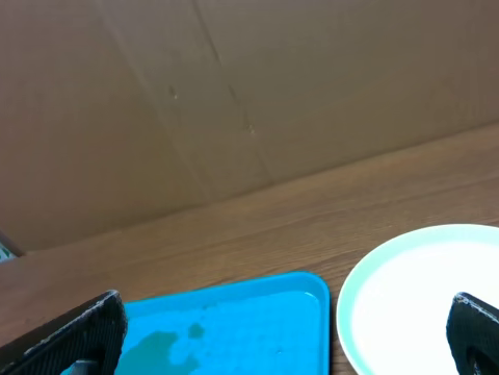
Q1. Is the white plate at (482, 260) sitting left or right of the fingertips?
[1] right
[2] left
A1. 1

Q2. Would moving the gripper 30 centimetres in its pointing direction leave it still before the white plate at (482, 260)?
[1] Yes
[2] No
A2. 2

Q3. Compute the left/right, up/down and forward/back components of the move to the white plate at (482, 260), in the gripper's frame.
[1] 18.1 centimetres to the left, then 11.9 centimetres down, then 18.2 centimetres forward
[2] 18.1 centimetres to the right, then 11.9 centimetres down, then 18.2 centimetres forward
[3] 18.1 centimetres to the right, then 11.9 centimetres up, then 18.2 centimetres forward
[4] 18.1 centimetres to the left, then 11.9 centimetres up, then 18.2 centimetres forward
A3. 2

